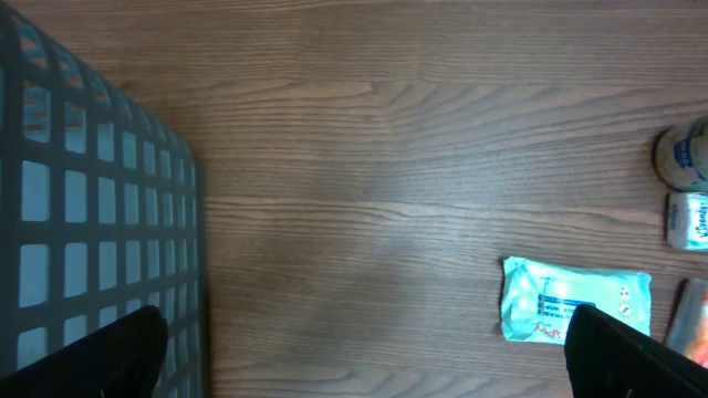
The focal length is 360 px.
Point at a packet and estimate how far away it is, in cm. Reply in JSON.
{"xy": [547, 287], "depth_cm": 31.5}
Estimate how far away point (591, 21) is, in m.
0.357
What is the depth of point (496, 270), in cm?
34.2
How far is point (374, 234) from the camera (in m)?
0.353
